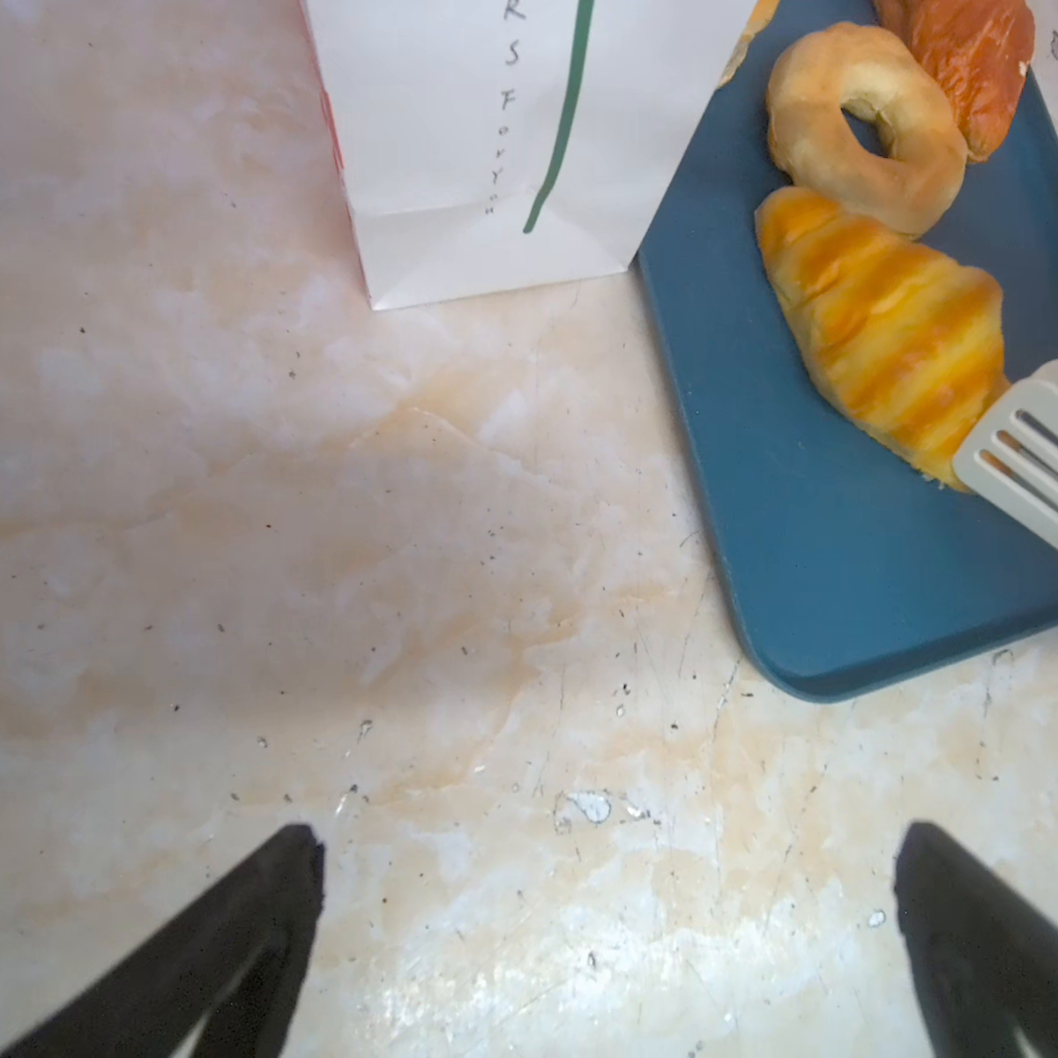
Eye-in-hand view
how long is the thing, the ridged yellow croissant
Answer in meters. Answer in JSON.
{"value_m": 0.103}
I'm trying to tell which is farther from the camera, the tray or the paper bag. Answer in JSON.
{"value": "tray"}
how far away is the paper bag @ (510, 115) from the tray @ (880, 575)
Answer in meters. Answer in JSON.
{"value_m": 0.219}
